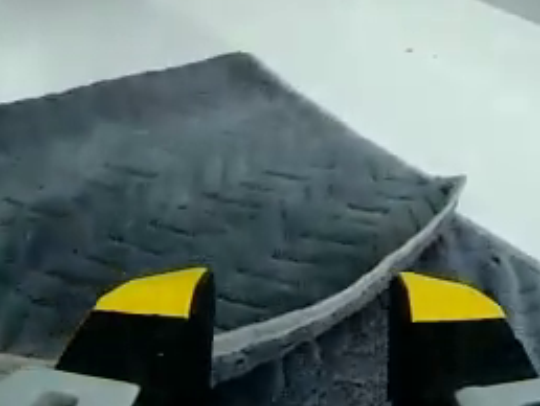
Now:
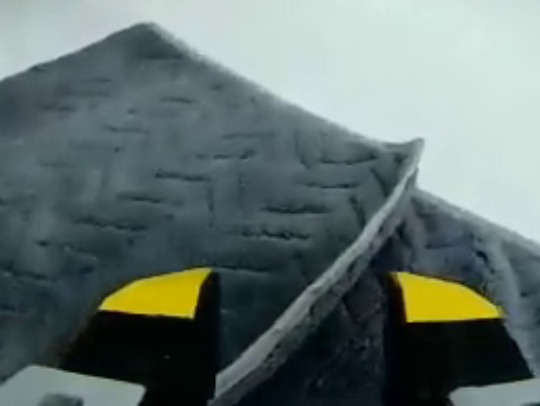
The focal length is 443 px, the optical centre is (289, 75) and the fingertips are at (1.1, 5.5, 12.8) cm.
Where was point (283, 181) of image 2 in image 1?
[360, 188]
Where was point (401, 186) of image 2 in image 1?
[448, 208]
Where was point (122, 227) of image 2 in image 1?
[244, 204]
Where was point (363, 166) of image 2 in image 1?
[417, 188]
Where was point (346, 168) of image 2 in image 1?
[405, 186]
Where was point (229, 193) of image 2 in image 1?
[321, 191]
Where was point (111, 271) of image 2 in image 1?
[240, 234]
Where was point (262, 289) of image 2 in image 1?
[347, 258]
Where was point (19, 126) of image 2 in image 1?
[144, 118]
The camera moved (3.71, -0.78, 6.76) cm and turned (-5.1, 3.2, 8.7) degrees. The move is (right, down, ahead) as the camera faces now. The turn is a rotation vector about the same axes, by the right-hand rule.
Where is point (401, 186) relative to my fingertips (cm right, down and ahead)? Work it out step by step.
In image 1: (448, 208)
Lens distortion: too large to triangulate
Estimated depth ≈ 18.1 cm
Right of the camera ≈ 4.8 cm
Down from the camera ≈ 4.8 cm
Offset = (right, down, depth) - fingertips = (4.8, 4.8, 18.1) - (1.1, 5.5, 12.8) = (3.7, -0.7, 5.3) cm
Would the fingertips close on that exact spot? no
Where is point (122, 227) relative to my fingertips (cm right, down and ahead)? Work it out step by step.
In image 1: (244, 204)
Lens distortion: too large to triangulate
Estimated depth ≈ 15.3 cm
Right of the camera ≈ -6.4 cm
Down from the camera ≈ 5.8 cm
Offset = (right, down, depth) - fingertips = (-6.4, 5.8, 15.3) - (1.1, 5.5, 12.8) = (-7.5, 0.3, 2.5) cm
Would the fingertips close on that exact spot? no
